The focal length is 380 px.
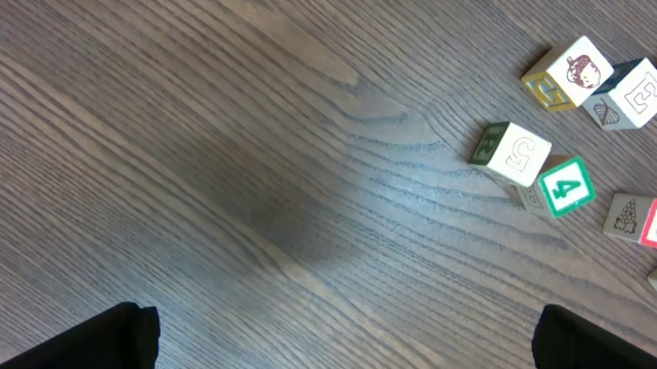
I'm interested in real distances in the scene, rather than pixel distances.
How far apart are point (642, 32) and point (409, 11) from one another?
159 mm

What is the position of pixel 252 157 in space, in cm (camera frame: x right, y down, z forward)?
(-4.9, -1.7, 24.8)

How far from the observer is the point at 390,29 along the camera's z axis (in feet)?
0.803

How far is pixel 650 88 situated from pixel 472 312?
0.584 feet

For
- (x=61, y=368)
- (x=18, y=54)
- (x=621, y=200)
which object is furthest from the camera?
(x=621, y=200)

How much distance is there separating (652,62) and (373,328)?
10.35 inches

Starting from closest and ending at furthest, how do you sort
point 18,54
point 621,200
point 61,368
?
point 61,368
point 18,54
point 621,200

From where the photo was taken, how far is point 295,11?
0.241m

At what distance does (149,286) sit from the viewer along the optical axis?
252 millimetres

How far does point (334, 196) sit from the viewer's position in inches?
9.94

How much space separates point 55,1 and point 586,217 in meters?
0.374

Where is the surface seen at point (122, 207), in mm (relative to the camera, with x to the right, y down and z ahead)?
(-134, 15, 246)

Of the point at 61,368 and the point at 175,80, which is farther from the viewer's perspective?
the point at 175,80

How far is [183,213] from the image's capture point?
0.816 feet

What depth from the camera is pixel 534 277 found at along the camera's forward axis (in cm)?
26.4

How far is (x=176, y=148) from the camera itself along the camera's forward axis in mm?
245

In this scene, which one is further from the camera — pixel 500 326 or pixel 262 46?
pixel 500 326

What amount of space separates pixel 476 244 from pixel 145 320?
0.220m

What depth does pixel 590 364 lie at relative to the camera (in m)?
0.068

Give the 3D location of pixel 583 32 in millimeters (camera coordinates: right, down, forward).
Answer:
(169, -101, 251)

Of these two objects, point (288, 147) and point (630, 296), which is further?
point (630, 296)

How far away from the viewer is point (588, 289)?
0.267 metres

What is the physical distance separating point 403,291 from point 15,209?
260mm
